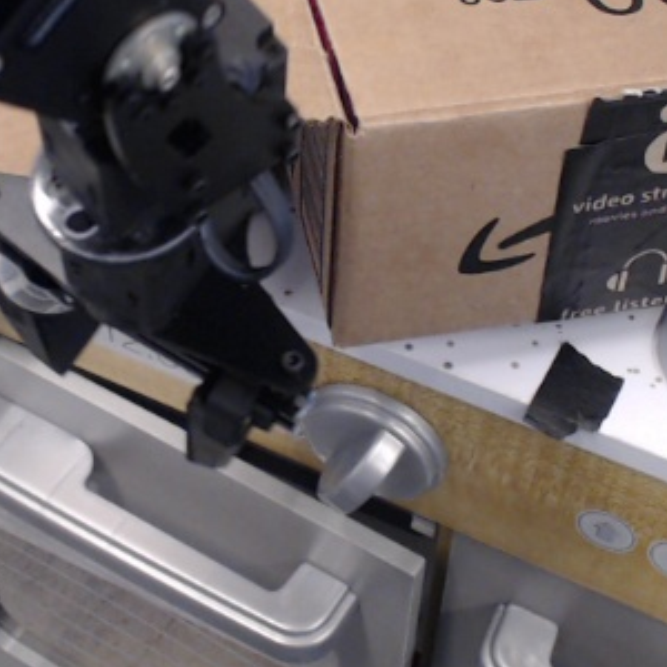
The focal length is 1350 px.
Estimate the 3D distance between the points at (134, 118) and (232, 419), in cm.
12.1
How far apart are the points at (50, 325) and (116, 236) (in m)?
0.102
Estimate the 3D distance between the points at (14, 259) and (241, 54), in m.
0.109
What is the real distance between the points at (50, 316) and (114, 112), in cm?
15.5
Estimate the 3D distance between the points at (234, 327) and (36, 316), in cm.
6.4
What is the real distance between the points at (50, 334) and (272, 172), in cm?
12.1
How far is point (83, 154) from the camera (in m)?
0.261
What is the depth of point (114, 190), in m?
0.263
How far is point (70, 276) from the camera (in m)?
0.324
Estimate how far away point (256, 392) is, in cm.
33.3
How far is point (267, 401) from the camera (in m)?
0.338
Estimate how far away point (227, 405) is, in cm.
33.3
